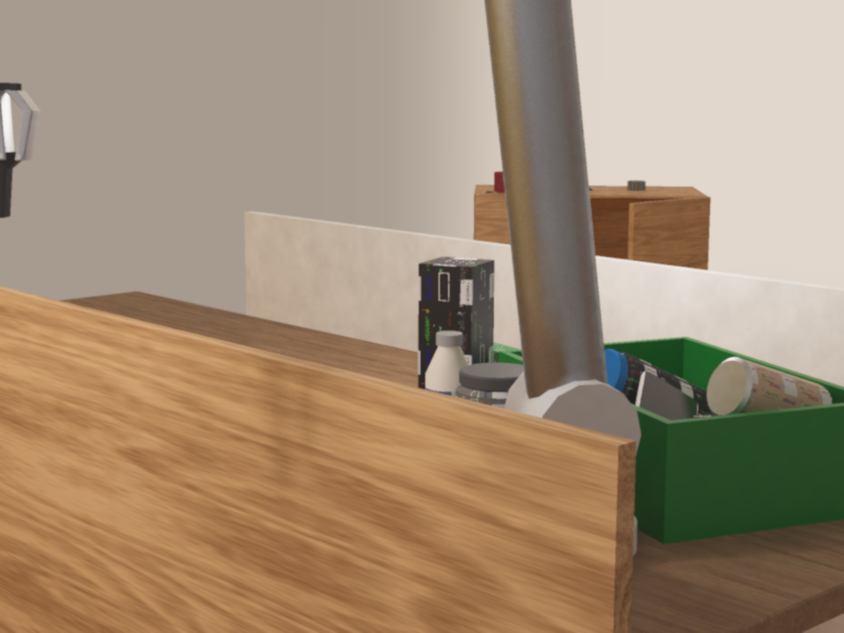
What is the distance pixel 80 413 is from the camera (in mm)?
1626

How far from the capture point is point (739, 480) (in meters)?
1.441

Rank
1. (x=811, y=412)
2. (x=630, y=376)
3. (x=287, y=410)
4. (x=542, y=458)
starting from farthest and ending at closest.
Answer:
(x=630, y=376) → (x=811, y=412) → (x=287, y=410) → (x=542, y=458)

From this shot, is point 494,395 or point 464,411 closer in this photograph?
point 464,411

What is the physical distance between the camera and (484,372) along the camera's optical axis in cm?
149.9

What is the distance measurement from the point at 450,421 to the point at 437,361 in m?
0.485

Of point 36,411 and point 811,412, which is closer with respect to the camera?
point 811,412

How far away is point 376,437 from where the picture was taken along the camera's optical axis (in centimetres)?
125.1

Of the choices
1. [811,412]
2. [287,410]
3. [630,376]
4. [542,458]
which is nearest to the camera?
[542,458]

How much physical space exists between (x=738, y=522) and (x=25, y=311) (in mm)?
834

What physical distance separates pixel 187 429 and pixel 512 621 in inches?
18.00

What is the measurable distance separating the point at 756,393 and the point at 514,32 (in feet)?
1.510

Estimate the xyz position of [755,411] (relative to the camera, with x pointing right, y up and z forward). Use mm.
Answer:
(338, -96, 1485)

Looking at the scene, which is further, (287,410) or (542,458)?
(287,410)

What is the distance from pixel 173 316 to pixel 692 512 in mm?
1449

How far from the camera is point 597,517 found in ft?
3.526

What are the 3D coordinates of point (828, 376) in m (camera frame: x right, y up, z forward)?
(0.587, -0.087, 2.117)

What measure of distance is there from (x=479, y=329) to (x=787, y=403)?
0.434 m

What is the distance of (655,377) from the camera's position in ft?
5.491

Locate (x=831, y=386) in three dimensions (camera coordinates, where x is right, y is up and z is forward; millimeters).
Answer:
(436, -74, 1564)

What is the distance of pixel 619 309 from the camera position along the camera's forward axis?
7.847ft

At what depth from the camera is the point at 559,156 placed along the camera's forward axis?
1.295 m

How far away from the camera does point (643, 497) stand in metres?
1.450
